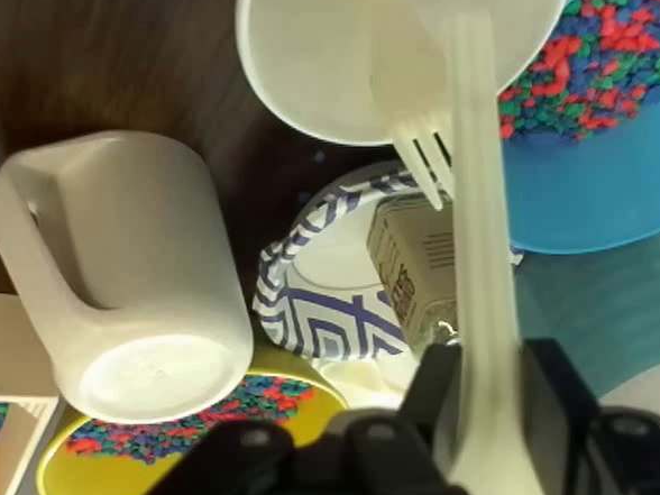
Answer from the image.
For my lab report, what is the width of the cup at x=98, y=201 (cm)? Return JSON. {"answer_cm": 9}
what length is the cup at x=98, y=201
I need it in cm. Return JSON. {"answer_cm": 12}
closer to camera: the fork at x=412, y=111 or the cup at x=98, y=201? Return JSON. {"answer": "fork"}
